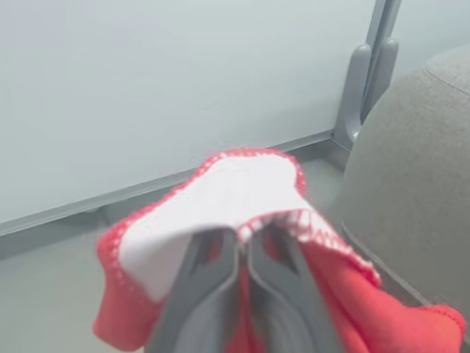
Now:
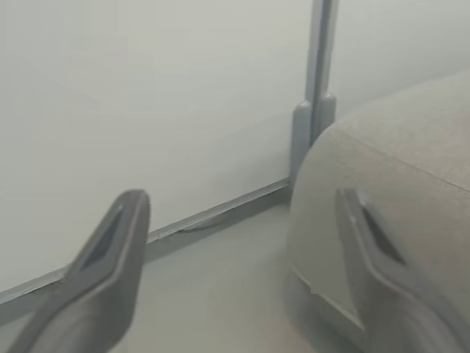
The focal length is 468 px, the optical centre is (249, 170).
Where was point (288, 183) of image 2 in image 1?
[331, 136]
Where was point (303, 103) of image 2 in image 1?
[363, 46]
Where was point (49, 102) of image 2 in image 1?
[87, 4]
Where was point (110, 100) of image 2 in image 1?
[156, 12]
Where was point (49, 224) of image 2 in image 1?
[74, 149]
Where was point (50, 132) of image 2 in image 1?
[84, 41]
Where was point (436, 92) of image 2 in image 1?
out of view
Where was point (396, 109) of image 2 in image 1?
out of view
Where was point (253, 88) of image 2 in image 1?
[313, 20]
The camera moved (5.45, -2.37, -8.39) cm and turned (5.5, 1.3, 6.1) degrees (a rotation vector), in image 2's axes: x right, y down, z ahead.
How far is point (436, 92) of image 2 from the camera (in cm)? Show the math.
In image 1: out of view, so can't triangulate
Estimated depth ≈ 62.0 cm
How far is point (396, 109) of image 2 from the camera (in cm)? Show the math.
In image 1: out of view, so can't triangulate
Estimated depth ≈ 58.3 cm
